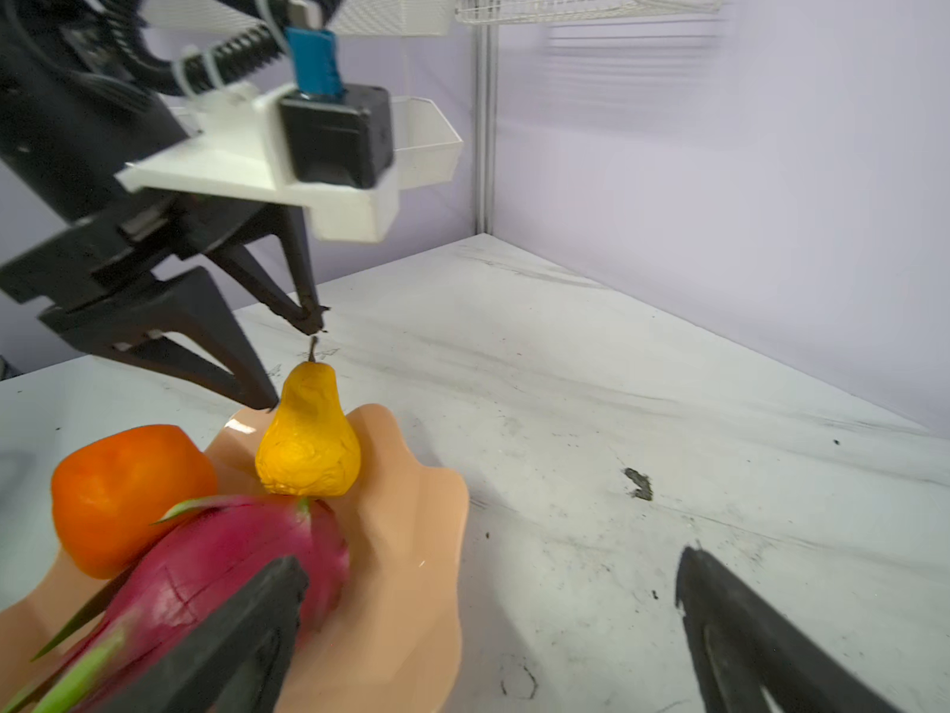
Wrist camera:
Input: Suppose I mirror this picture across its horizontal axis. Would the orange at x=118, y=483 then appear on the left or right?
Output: left
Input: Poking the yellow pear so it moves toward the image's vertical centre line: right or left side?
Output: left
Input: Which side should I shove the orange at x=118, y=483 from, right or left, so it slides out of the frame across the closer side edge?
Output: right
